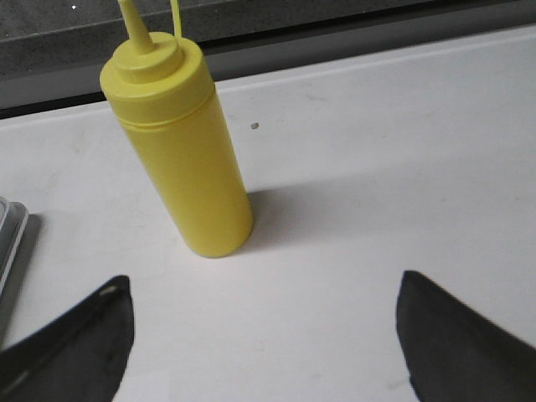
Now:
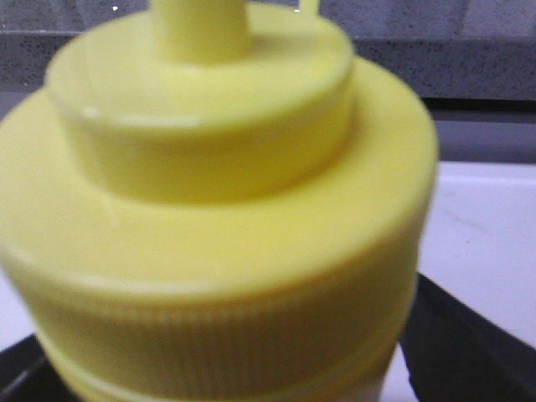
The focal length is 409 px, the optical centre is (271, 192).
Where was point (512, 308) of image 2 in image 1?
[334, 133]
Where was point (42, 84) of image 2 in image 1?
[40, 68]
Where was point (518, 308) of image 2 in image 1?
[337, 132]
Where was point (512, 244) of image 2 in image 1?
[339, 103]
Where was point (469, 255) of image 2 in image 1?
[316, 113]
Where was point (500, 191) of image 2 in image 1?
[336, 75]
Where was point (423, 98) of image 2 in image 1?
[281, 28]
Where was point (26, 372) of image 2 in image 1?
on the gripper
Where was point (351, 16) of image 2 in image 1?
out of view
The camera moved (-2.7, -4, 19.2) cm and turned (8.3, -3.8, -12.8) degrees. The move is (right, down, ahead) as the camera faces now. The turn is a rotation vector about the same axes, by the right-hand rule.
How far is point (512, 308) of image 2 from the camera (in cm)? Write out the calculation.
Same point in image 1: (334, 133)
Lens distortion: small
Without the rotation = (334, 133) rotated by (-8.3, 3.8, 12.8) degrees = (366, 210)
Parallax in x = 366 - 512 = -146 px
Pixels from centre = 366 - 271 = 95 px
Depth = (focal length * move right - pixels from centre * move ahead) / parallax = (409 * (-2.7) - 95 * 19.2) / (-146) = (-1104.3 - 1824) / (-146) = -2928.3 / (-146) = 20.1 cm
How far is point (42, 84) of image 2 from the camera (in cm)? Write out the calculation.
Same point in image 1: (40, 68)
Lens distortion: small
Without the rotation = (40, 68) rotated by (-8.3, 3.8, 12.8) degrees = (107, 92)
Parallax in x = 107 - 42 = 65 px
Pixels from centre = 107 - 271 = -164 px
Depth = (focal length * move right - pixels from centre * move ahead) / parallax = (409 * (-2.7) - (-164) * 19.2) / 65 = (-1104.3 - (-3148.8)) / 65 = 2044.5 / 65 = 31.5 cm
